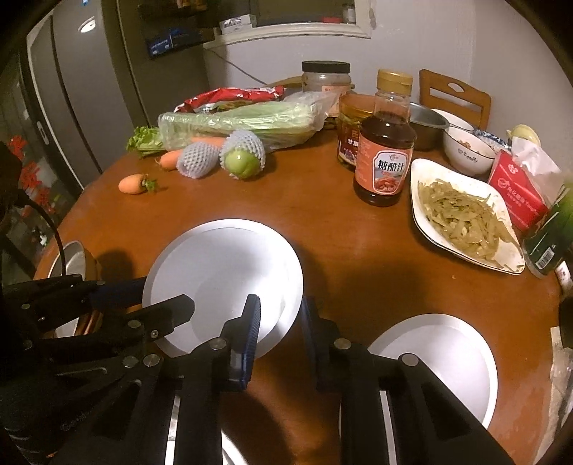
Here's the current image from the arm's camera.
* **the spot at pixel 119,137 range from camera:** 0.690 m.
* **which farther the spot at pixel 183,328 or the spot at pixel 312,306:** The spot at pixel 183,328.
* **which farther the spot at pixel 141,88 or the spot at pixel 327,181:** The spot at pixel 141,88.
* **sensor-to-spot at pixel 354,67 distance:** 0.848 m.
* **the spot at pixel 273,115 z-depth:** 0.279 m.
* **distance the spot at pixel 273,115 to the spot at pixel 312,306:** 0.277 m.
